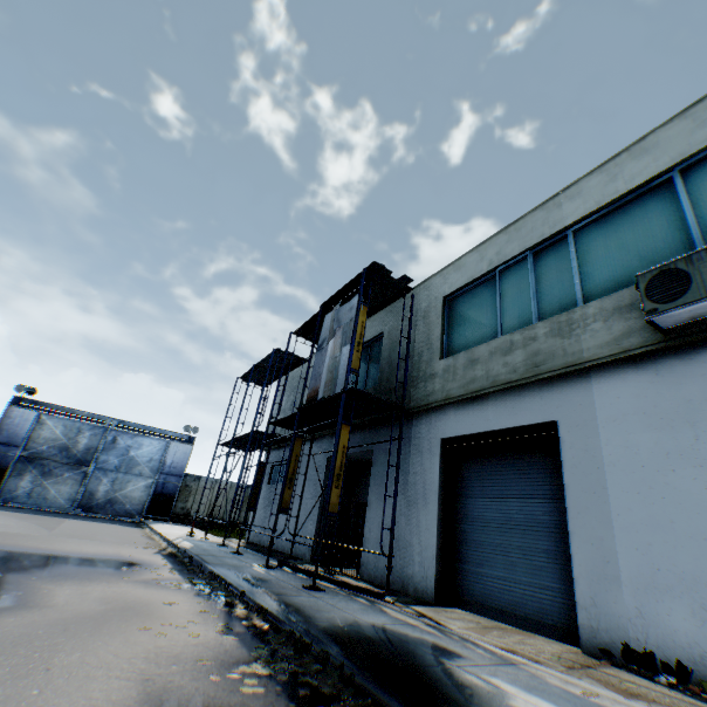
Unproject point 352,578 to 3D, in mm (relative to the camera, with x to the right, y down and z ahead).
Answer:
(-7, 6702, 11311)

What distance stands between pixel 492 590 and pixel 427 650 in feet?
13.3

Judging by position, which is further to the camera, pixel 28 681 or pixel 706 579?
pixel 706 579

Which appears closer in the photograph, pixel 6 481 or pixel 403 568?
pixel 403 568

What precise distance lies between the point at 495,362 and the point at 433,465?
3.39m

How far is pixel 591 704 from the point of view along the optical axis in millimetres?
3996

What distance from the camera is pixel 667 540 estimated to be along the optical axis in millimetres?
5814

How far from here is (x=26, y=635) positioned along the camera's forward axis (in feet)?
13.6

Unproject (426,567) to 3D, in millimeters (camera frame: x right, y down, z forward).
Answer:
(1877, 5446, 9669)

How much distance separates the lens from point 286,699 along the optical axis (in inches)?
140

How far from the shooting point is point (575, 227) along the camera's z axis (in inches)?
361

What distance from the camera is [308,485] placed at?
16.9m

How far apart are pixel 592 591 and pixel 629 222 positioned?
737 centimetres

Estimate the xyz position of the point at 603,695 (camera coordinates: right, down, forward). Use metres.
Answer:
(2.84, 3.88, 4.31)

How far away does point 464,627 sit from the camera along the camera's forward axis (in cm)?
680

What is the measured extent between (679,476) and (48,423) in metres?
32.0

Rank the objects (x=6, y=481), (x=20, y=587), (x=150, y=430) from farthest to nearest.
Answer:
1. (x=150, y=430)
2. (x=6, y=481)
3. (x=20, y=587)

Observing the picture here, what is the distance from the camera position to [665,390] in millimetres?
6465

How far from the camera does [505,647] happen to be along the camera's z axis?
5.81m

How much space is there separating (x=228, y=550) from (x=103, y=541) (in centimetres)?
412

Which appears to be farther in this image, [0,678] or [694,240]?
[694,240]

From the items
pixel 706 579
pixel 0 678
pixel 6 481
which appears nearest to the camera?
pixel 0 678

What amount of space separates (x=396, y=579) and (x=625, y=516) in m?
6.34
